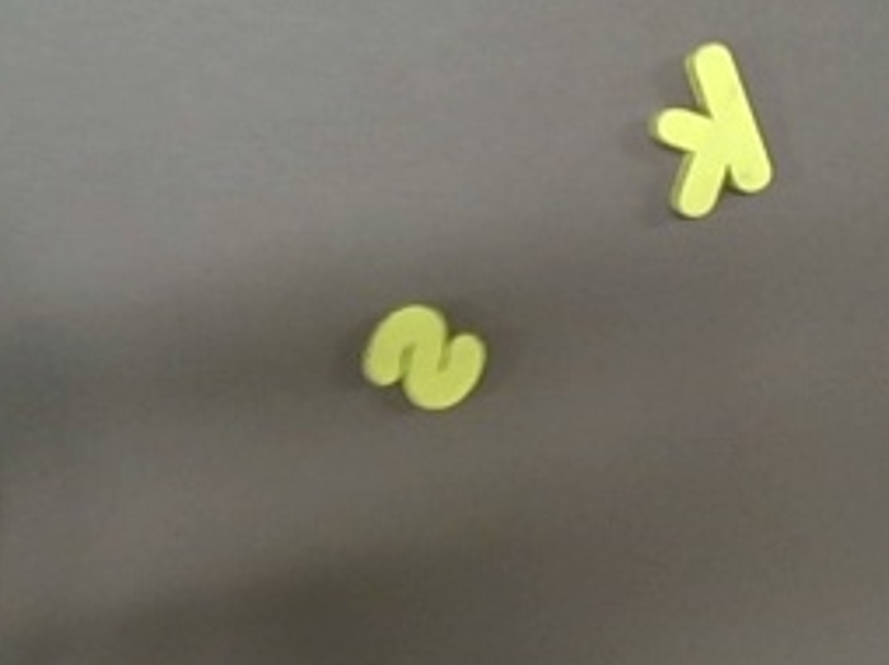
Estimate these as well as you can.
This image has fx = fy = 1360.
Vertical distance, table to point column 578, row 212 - 0.000 metres
